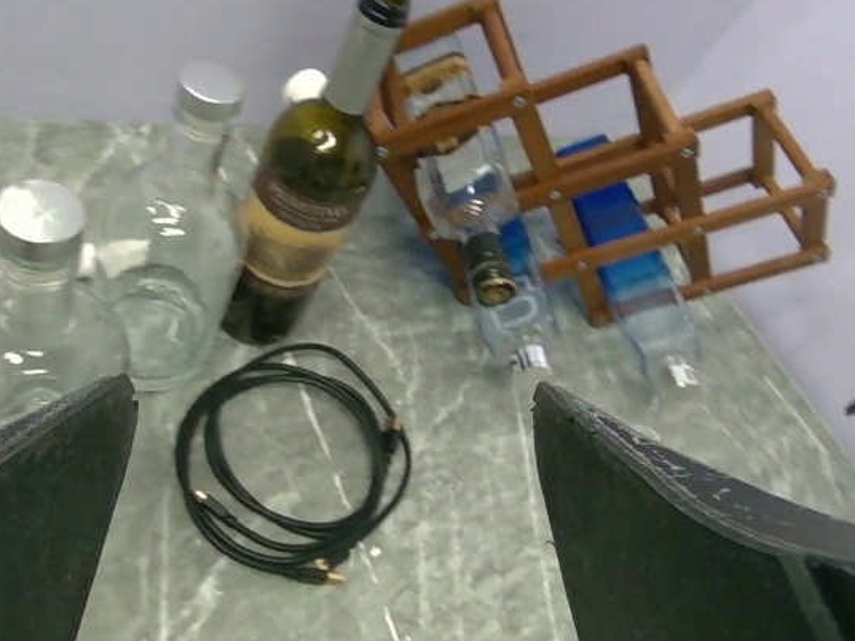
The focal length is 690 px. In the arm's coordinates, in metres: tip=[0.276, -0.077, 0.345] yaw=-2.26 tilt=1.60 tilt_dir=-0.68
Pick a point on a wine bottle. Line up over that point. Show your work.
Wine bottle: at (318, 160)
Going straight down, the gripper lands: below the picture
Offset right in the picture ≈ 0.024 m
Offset up in the picture ≈ 0.261 m
Picture right, in the arm's axes = (cos(yaw), sin(yaw)) = (cos(-2.26), sin(-2.26)) = (-0.636, -0.772)
Picture up, in the arm's axes = (-sin(yaw), cos(yaw)) = (0.772, -0.636)
Move = offset right * picture right + offset up * picture up = 0.024 * (-0.636, -0.772) + 0.261 * (0.772, -0.636) = (0.186, -0.185) m
New position = tip + move = (0.276, -0.077) + (0.186, -0.185) = (0.462, -0.262) m
Length of the move = sqrt(0.186^2 + (-0.185)^2) = 0.262 m
Lined up already (within 0.02 m)? 0.262 >= 0.02, so no
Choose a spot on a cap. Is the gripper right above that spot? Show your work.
Cap: at (35, 208)
Going straight down, the gripper lands: below the picture
Offset right in the picture ≈ -0.096 m
Offset up in the picture ≈ 0.120 m
Picture right, in the arm's axes = (cos(yaw), sin(yaw)) = (cos(-2.26), sin(-2.26)) = (-0.636, -0.772)
Picture up, in the arm's axes = (-sin(yaw), cos(yaw)) = (0.772, -0.636)
Move = offset right * picture right + offset up * picture up = -0.096 * (-0.636, -0.772) + 0.120 * (0.772, -0.636) = (0.154, -0.002) m
New position = tip + move = (0.276, -0.077) + (0.154, -0.002) = (0.430, -0.079) m
Length of the move = sqrt(0.154^2 + (-0.002)^2) = 0.154 m
Lined up (within 0.02 m)? 0.154 >= 0.02, so no
